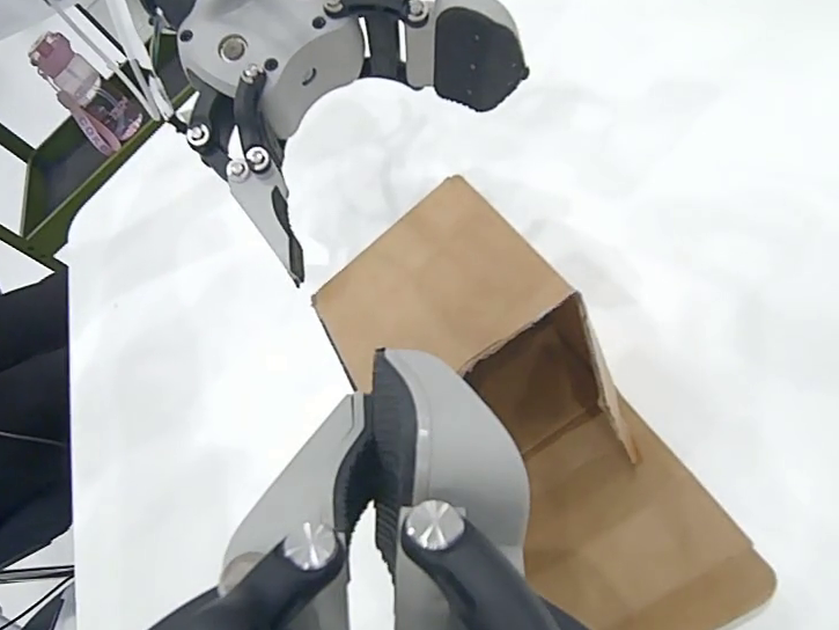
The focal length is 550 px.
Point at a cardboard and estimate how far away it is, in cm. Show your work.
Position in the image: (632, 546)
Edges: (378, 239), (721, 626)
Span in the image = √((721 − 378)² + (626 − 239)²) = 517 px
Real span ≈ 19.7 cm
Depth = focal length × real span / span in the image = 550 × 19.7 / 517 = 21.0 cm
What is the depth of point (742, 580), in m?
0.192
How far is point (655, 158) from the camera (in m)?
0.277
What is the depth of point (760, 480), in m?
0.207
